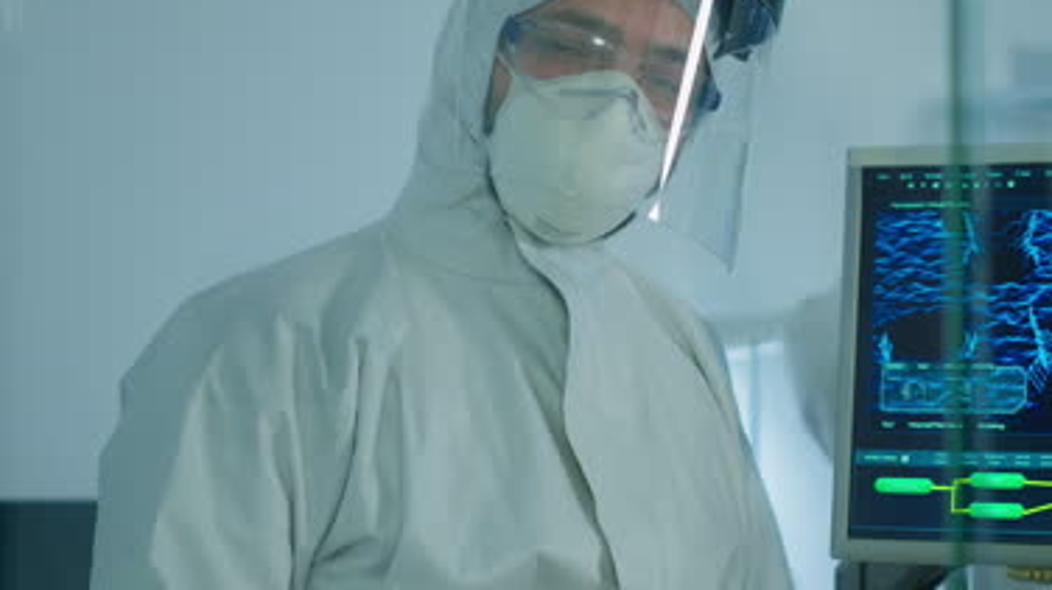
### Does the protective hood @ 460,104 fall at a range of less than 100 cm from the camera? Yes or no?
No.

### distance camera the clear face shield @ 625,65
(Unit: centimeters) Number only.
164

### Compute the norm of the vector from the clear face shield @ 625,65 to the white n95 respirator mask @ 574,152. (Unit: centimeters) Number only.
7

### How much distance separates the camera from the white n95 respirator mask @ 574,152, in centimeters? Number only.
163

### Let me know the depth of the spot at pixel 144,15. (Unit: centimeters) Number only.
184

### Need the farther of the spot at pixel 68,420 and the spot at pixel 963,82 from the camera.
spot at pixel 68,420

